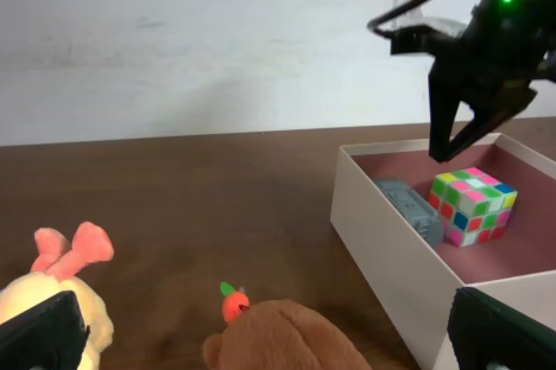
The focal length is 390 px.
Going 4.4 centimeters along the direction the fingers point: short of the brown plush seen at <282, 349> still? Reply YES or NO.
YES.

